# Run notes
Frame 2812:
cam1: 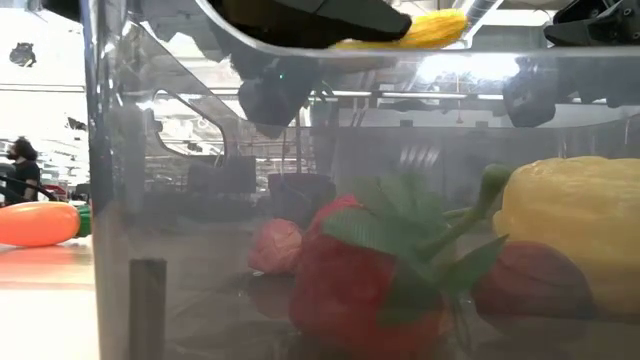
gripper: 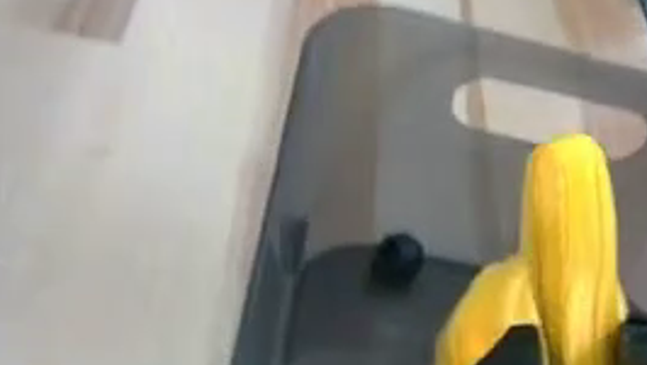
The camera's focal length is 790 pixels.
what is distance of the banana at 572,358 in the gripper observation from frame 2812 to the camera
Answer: approx. 9.7 cm
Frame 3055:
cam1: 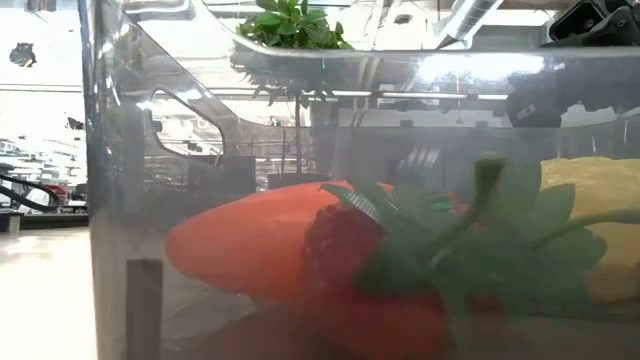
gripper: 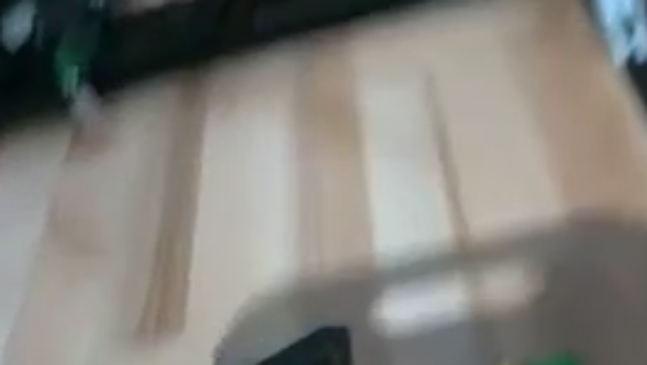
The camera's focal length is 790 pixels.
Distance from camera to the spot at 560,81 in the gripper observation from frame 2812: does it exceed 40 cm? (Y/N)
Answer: N
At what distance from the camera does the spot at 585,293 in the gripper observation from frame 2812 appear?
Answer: approx. 10.2 cm
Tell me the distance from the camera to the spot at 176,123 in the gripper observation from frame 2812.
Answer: approx. 28.6 cm
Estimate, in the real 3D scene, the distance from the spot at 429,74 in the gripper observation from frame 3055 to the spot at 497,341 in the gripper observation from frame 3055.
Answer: approx. 24.2 cm
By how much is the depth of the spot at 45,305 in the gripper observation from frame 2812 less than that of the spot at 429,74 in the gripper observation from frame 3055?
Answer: 24.1 cm
